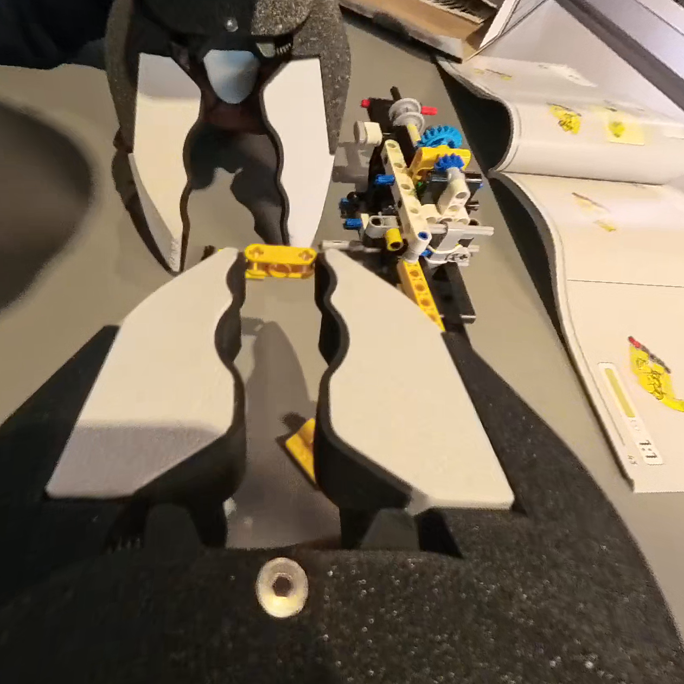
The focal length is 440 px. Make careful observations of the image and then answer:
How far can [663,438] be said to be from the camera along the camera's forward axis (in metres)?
0.22

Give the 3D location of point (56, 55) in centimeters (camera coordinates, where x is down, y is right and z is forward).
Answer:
(-18.9, -18.9, 24.2)

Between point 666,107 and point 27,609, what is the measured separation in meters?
0.53

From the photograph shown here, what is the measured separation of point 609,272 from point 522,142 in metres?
0.09

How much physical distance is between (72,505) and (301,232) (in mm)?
155

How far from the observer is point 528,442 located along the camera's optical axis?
0.08 metres

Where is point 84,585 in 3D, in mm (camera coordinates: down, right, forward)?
(27, -30, 50)

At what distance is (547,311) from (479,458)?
0.20 meters

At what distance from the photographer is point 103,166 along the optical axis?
0.714 feet

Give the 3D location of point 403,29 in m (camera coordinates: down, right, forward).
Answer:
(-0.263, 0.051, 0.343)

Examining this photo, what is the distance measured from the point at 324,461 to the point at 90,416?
0.04m

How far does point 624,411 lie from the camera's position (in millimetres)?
225

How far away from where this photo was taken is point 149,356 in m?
0.08

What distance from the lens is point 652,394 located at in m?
0.23

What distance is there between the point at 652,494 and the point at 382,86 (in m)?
0.29

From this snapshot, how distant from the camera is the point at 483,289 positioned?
0.24m

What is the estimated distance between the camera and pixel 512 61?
0.37 meters

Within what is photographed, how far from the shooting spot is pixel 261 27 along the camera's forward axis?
16.0cm
